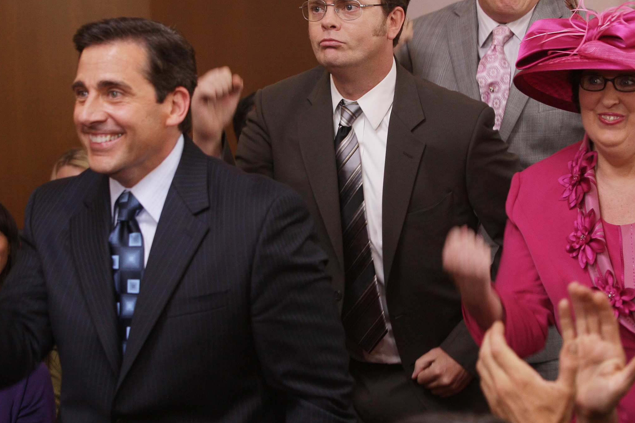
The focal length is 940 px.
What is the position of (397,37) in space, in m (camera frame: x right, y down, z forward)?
(0.22, -0.49, 2.62)

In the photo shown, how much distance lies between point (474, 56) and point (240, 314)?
56.8 inches

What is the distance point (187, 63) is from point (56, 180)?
38 centimetres

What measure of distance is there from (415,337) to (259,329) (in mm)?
749

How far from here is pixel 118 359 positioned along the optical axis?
5.73ft

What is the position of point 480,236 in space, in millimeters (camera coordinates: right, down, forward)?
(425, 66, 2433)

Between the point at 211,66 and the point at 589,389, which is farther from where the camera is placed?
the point at 211,66

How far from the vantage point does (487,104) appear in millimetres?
2676

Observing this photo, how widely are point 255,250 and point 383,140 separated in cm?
78

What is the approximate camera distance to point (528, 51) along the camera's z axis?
6.95 ft

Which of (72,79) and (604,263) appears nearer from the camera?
(604,263)

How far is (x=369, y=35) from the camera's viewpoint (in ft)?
7.82

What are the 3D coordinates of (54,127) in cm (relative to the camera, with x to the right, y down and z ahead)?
(-118, -38, 425)

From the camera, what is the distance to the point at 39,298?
6.06 feet

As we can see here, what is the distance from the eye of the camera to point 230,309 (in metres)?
1.75

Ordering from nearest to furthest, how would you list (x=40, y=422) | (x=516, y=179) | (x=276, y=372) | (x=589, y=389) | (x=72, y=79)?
(x=589, y=389) < (x=276, y=372) < (x=516, y=179) < (x=40, y=422) < (x=72, y=79)

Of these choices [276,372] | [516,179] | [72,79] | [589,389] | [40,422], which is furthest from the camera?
[72,79]

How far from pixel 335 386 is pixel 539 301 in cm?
53

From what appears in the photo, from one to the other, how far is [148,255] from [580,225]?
904mm

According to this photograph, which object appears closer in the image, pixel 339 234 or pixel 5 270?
pixel 339 234

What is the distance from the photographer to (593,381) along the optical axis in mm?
1402

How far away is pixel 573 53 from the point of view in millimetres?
1988

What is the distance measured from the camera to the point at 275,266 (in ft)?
5.77
